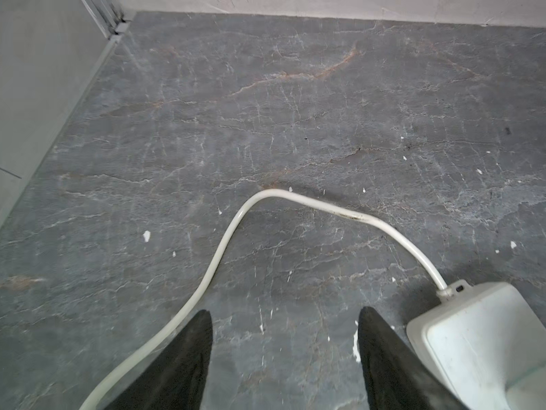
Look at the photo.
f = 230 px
Along the camera's viewing axis, the spot at pixel (539, 119) is 23.0 cm out.
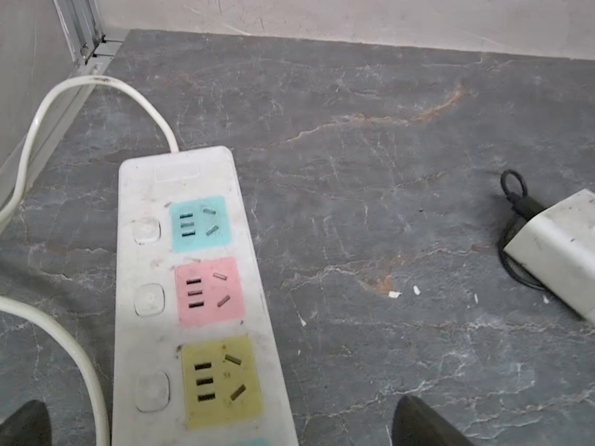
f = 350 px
Along the camera's viewing axis, the spot at pixel (391, 156) is 29.9 cm out.
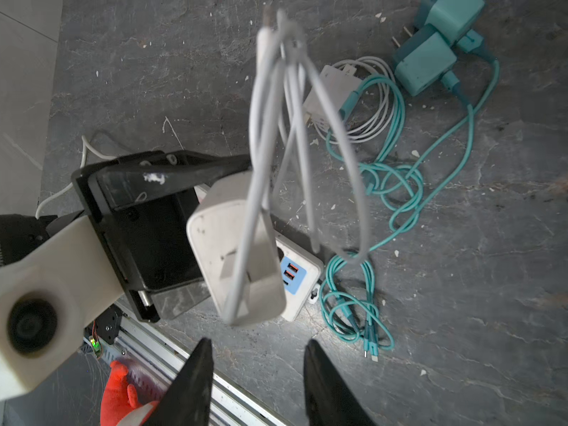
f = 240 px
Along the camera's viewing axis, the spot at pixel (143, 387) is 41.7 cm out.
